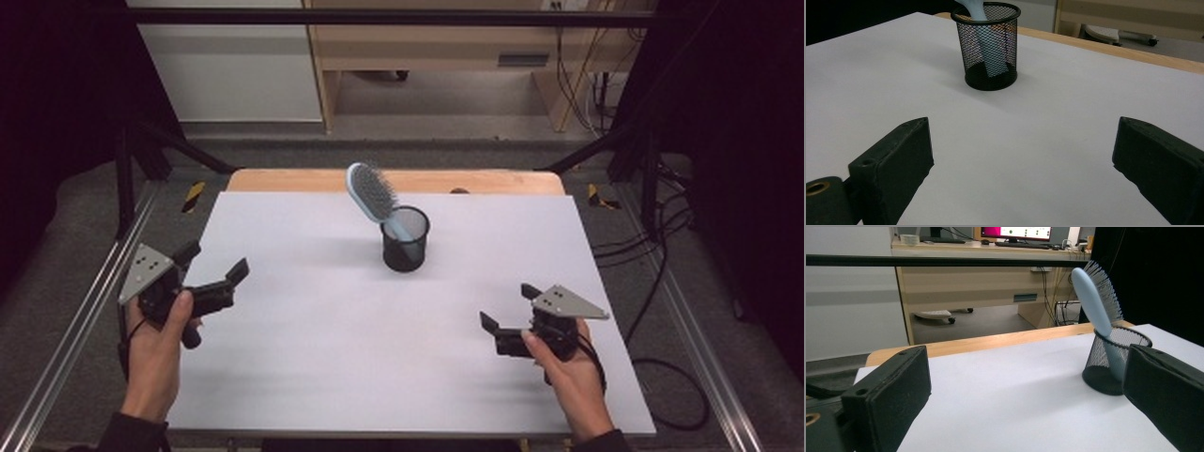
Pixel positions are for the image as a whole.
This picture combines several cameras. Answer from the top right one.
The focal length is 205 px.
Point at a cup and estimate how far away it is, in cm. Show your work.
Location: (990, 51)
Opposite edges: (961, 52), (1017, 40)
Size in the image = sqrt((1017 - 961)^2 + (52 - 40)^2) = 57 px
Actual size: about 7.6 cm
Distance from the camera = focal length * actual size / size in the image = 205 * 7.6 / 57 = 27.3 cm
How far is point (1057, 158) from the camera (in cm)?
20.4
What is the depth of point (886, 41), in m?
0.45
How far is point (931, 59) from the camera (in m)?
0.38
